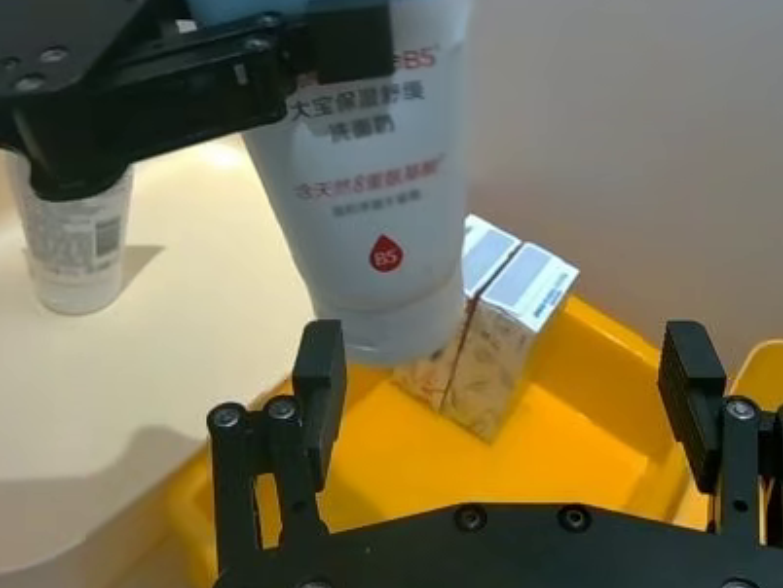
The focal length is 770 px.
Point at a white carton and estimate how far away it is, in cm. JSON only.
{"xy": [515, 308], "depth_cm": 39.4}
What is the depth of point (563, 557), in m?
0.113
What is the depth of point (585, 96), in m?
0.433
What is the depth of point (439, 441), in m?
0.440
